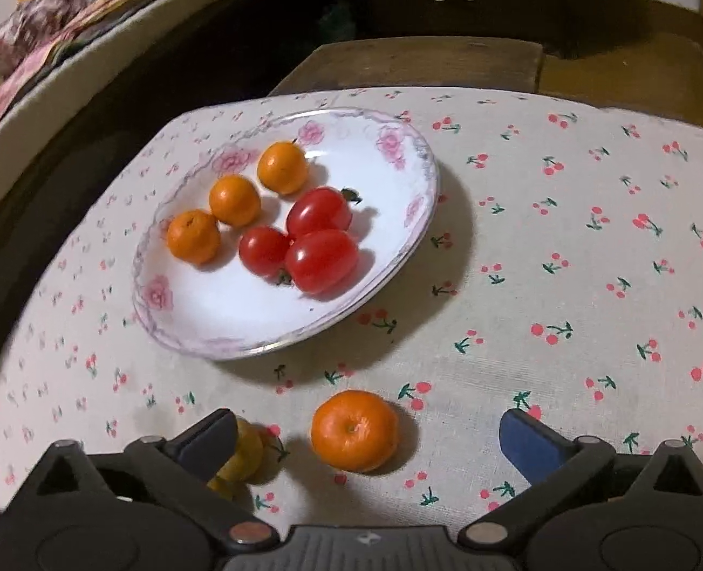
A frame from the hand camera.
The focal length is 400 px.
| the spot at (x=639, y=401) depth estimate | 132mm. |
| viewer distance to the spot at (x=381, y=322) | 193mm. |
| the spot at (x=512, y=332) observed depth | 169mm. |
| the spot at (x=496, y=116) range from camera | 248mm. |
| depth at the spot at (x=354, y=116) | 250mm. |
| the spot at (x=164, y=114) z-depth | 489mm. |
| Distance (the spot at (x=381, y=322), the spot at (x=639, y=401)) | 126mm. |
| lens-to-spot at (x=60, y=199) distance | 367mm. |
